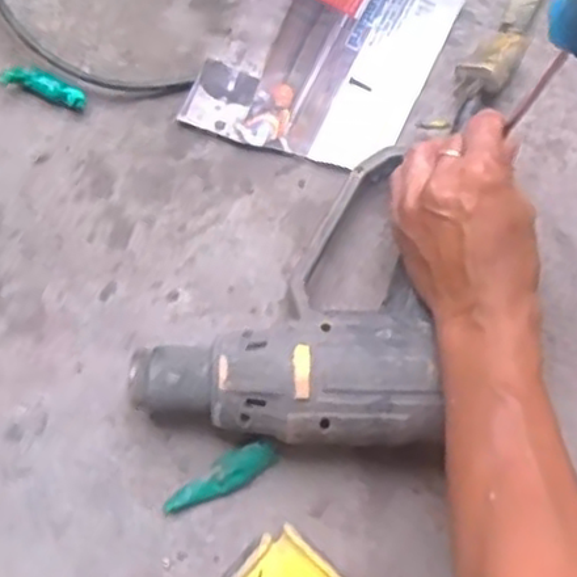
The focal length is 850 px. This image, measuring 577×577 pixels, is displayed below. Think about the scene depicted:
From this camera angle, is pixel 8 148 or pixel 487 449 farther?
pixel 8 148

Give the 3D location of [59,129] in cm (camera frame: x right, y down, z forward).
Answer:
(-15.7, -10.9, 56.9)

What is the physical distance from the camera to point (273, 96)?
1.918ft

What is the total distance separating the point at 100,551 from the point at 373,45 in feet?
1.253

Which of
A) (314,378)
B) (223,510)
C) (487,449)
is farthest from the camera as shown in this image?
(223,510)

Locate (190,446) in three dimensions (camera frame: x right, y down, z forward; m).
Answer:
(-0.062, 0.100, 0.550)

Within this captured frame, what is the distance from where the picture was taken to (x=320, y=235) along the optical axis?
540 millimetres

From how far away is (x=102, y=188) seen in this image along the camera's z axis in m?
0.571

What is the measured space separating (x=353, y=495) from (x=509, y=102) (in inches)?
11.21

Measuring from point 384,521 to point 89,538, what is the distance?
184mm

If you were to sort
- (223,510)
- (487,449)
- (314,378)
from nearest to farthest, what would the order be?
1. (487,449)
2. (314,378)
3. (223,510)

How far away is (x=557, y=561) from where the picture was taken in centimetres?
37.0

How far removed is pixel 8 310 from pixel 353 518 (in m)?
0.259

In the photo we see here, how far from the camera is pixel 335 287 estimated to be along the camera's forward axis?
56.1 cm

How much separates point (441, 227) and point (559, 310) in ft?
0.471

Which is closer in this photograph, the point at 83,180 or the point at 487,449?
the point at 487,449

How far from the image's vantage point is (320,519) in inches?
21.68

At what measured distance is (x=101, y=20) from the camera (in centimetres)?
57.1

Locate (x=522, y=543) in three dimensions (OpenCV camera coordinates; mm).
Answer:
(99, 108, 376)

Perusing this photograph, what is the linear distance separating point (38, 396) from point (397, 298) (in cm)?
23.6

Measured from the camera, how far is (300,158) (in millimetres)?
575

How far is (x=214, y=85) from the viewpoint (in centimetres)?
57.5

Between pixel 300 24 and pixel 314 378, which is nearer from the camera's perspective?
pixel 314 378
